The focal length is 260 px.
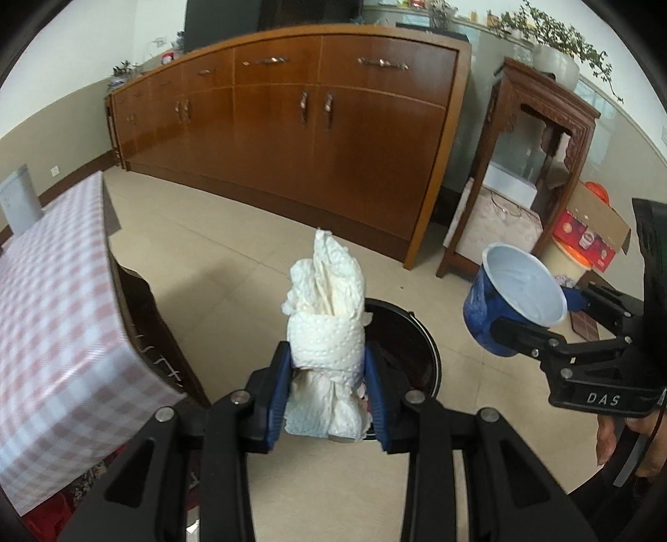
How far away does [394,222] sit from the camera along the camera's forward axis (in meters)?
0.79

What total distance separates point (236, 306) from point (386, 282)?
1.559 ft

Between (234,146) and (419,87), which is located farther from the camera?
(234,146)

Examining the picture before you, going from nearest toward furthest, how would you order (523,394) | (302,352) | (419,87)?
(302,352) < (419,87) < (523,394)

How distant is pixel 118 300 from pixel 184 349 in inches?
20.42

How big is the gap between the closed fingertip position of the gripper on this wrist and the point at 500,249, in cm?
15.5

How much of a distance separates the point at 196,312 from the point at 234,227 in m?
0.43

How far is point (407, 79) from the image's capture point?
1.557 feet

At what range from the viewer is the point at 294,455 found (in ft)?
1.47

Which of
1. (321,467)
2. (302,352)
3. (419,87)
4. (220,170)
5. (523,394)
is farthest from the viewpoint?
(220,170)

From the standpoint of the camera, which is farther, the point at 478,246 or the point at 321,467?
the point at 478,246

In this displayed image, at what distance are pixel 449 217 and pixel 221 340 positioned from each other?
3.559 ft

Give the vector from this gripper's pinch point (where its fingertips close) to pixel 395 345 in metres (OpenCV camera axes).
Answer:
(0.136, 0.082, 0.345)

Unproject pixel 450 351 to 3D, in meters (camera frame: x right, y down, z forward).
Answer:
(0.354, 0.188, 0.650)

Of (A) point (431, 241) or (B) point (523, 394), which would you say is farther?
(A) point (431, 241)

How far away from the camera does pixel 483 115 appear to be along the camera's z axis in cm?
70.2

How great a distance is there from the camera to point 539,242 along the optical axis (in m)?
0.58

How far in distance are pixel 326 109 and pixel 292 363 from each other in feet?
2.51

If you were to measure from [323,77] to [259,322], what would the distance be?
742 mm

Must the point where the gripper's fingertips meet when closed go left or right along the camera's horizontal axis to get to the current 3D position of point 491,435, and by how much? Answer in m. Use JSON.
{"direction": "right", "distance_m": 0.047}

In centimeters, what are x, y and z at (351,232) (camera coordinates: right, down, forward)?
(9.0, -19.4, 91.5)

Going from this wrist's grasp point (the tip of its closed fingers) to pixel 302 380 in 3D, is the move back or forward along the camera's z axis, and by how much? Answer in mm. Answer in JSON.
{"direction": "back", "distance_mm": 25}

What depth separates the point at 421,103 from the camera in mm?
504

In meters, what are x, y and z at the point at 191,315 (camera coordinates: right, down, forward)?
(-0.394, 0.089, 0.666)

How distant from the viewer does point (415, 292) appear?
31.40 inches

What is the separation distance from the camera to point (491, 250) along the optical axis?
0.16m

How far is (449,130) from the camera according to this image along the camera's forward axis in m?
0.51
